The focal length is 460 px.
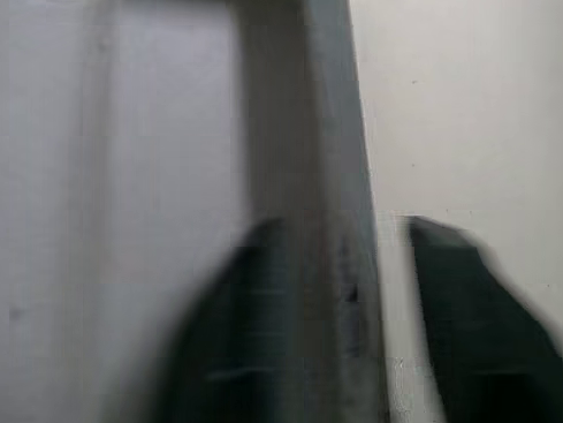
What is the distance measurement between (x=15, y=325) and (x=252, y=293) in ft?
0.204

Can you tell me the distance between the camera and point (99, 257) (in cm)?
10.8

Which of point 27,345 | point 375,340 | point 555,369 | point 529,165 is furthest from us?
point 529,165

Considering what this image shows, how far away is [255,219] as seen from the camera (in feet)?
0.323

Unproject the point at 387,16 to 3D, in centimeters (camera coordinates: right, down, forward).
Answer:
(3.3, -6.1, 13.7)

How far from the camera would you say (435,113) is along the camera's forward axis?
129mm

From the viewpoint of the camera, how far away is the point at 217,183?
11.4cm

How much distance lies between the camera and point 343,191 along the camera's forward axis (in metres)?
0.087

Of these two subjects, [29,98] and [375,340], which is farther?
[29,98]

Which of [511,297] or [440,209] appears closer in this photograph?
[511,297]

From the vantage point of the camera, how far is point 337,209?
0.283 ft

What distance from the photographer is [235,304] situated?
7.2 cm

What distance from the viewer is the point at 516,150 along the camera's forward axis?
0.416ft

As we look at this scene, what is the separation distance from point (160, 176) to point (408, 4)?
0.307ft

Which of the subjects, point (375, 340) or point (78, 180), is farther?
point (78, 180)

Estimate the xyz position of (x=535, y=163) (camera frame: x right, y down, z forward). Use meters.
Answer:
(0.073, -0.014, 0.126)

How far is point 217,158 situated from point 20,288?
0.175ft

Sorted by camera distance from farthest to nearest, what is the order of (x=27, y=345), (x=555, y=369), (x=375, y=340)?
(x=27, y=345), (x=375, y=340), (x=555, y=369)

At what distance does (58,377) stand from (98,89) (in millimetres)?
71

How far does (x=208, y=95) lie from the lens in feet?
0.386

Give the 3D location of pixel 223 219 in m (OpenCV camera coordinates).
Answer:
(-0.014, 0.002, 0.113)
